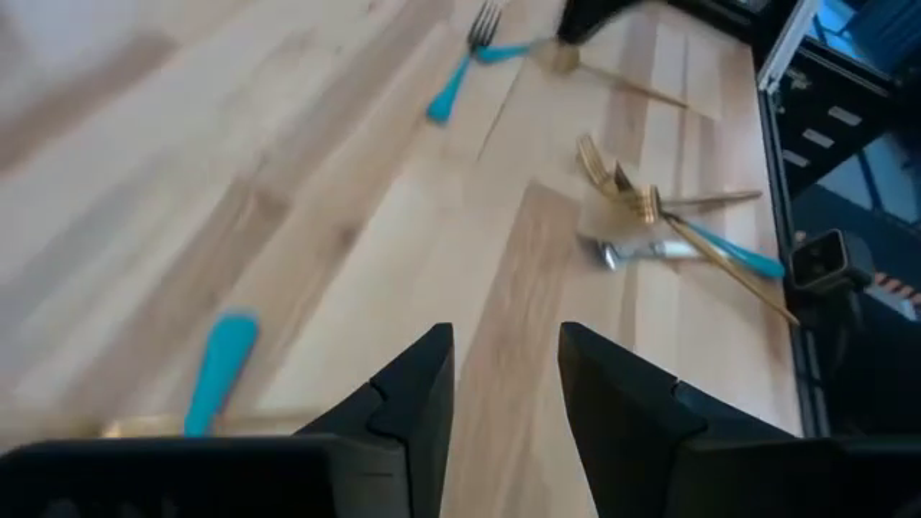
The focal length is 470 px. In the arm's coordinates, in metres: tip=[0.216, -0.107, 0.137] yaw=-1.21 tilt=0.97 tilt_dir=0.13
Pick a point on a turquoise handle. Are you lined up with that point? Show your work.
Turquoise handle: pixel (235, 331)
Spot straight below the gripper: (390, 461)
Error right in the image ~ -0.085 m
Error up in the image ~ 0.056 m
Image right, in the arm's axes = (cos(yaw), sin(yaw)) = (cos(-1.21), sin(-1.21)) = (0.353, -0.936)
Image up, in the arm's axes = (-sin(yaw), cos(yaw)) = (0.936, 0.353)
Move = error right * image right + error up * image up = -0.085 * (0.353, -0.936) + 0.056 * (0.936, 0.353) = (0.022, 0.099) m
Goal = tip + move = (0.216, -0.107) + (0.022, 0.099) = (0.238, -0.008) m
Length of the move = sqrt(0.022**2 + 0.099**2) = 0.101 m
Lined up (within 0.02 m)? 0.101 >= 0.02, so no
